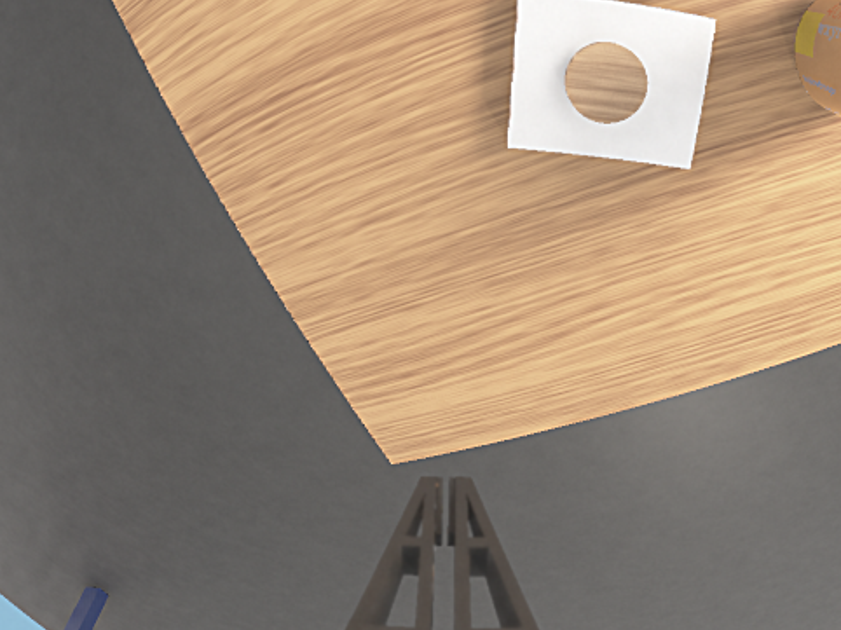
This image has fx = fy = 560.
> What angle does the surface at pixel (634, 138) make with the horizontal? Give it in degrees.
roughly 0°
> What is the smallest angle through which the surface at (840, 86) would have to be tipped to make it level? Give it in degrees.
roughly 90°
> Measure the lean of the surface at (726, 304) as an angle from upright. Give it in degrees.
roughly 90°
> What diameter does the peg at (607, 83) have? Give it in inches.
roughly 1.5 inches
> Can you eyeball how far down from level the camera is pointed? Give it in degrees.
roughly 56°
